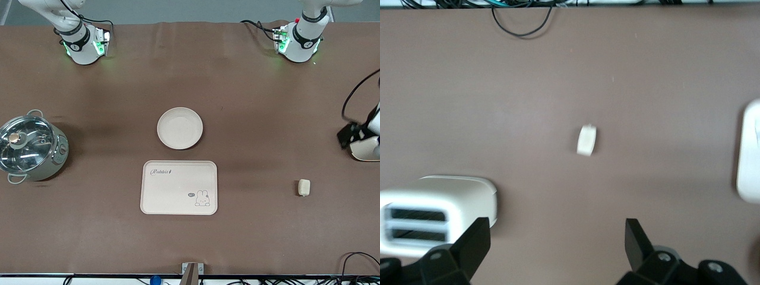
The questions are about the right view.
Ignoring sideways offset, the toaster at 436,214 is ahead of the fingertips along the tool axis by 28.9 cm.
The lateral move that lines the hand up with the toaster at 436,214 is 26.3 cm to the left.
